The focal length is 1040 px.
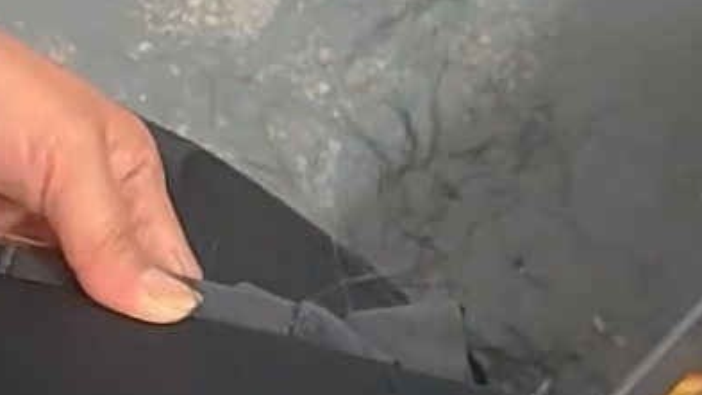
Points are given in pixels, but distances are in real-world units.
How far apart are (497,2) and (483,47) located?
2.37 inches

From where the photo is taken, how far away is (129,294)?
0.832 ft

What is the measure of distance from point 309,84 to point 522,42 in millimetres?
257

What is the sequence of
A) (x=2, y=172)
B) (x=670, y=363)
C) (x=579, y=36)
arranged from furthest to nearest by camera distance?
1. (x=579, y=36)
2. (x=670, y=363)
3. (x=2, y=172)

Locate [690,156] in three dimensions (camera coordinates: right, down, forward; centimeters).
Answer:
(38.6, -4.7, 123.8)

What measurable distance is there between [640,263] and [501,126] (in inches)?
8.54

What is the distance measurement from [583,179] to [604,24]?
0.206 meters

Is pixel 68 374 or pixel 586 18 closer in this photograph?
pixel 68 374

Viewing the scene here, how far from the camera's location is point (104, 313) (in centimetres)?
25.7

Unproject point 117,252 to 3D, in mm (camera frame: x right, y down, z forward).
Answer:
(-58, 14, 253)

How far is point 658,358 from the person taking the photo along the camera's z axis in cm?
104.4

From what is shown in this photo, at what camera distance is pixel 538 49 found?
1.249m

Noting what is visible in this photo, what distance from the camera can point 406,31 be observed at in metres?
1.235

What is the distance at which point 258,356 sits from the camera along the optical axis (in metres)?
0.259

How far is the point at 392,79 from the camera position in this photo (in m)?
1.216

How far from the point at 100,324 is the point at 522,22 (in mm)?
1058

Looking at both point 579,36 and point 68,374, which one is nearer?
point 68,374

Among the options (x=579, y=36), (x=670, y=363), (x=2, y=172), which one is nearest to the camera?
(x=2, y=172)

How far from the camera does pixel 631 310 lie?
46.79 inches

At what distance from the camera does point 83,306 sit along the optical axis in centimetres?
25.8

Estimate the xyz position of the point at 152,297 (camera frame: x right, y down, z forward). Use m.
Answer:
(-0.049, 0.025, 0.255)

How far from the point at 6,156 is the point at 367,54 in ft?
3.275
